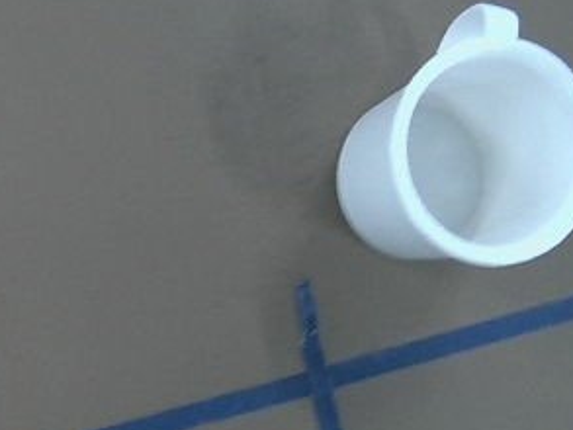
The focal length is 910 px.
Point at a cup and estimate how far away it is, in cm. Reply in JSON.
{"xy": [472, 167], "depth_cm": 37.9}
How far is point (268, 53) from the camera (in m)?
0.373
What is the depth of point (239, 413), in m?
0.365
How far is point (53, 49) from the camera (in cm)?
35.7
